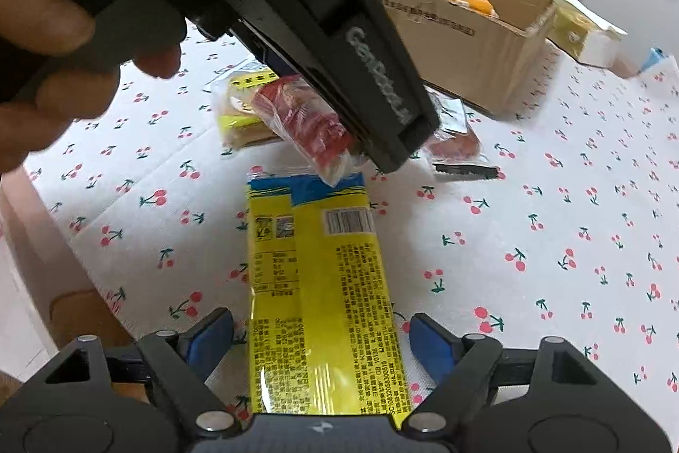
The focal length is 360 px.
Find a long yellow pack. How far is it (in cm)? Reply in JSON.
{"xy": [325, 352], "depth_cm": 12.9}
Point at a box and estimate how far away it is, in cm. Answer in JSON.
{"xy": [475, 56], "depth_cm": 22.2}
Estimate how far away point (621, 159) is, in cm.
23.8
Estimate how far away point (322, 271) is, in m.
0.148
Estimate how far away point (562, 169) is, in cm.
22.3
